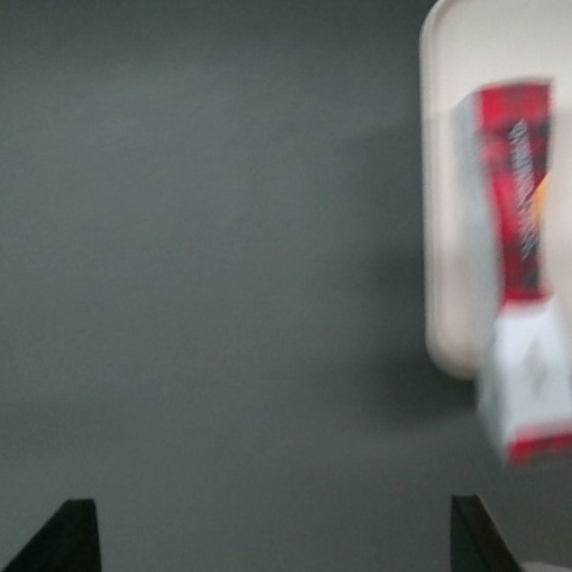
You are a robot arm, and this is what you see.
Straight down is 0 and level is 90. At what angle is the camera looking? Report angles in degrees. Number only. 12
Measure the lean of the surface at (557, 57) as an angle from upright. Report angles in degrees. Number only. 90
